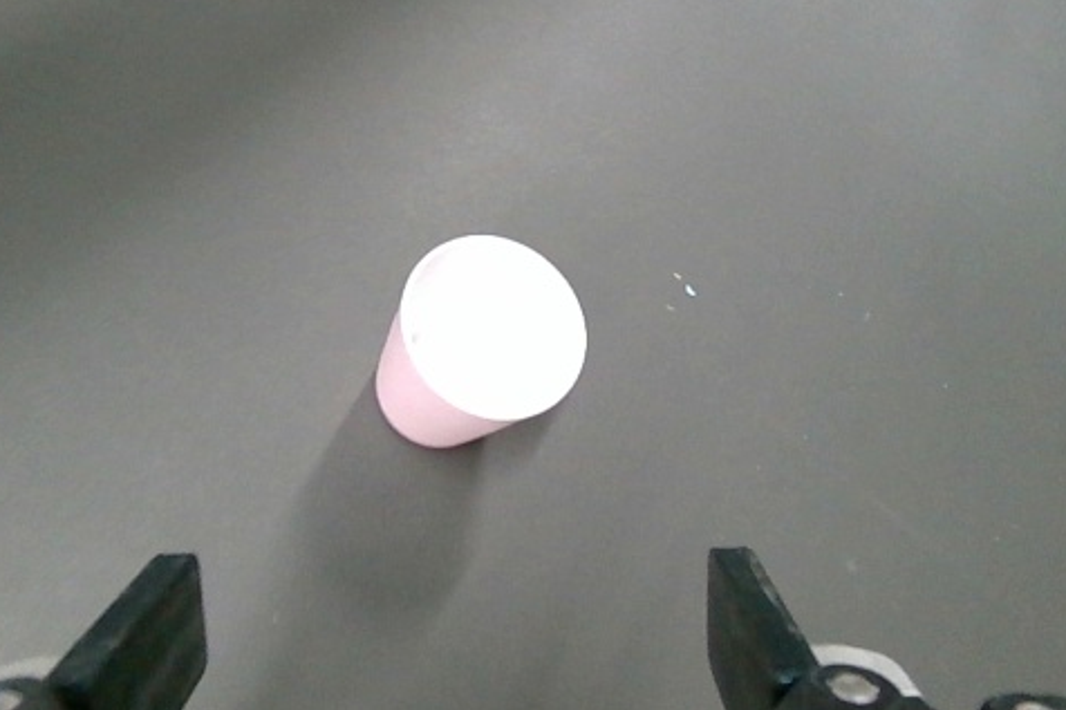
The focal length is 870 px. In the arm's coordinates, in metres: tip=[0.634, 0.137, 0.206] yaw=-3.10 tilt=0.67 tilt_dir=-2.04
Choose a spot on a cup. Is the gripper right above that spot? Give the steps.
Cup: at (484, 350)
Going straight down, the gripper lands at: (301, 674)
Error right in the image ≈ 0.048 m
Error up in the image ≈ 0.109 m
Image right, in the arm's axes = (cos(yaw), sin(yaw)) = (cos(-3.10), sin(-3.10)) = (-0.999, -0.042)
Image up, in the arm's axes = (-sin(yaw), cos(yaw)) = (0.042, -0.999)
Move = error right × image right + error up × image up = 0.048 × (-0.999, -0.042) + 0.109 × (0.042, -0.999) = (-0.043, -0.111) m
New position = tip + move = (0.634, 0.137) + (-0.043, -0.111) = (0.591, 0.026) m
Length of the move = √((-0.043)² + (-0.111)²) = 0.119 m
Lined up (within 0.02 m)? 0.119 ≥ 0.02, so no
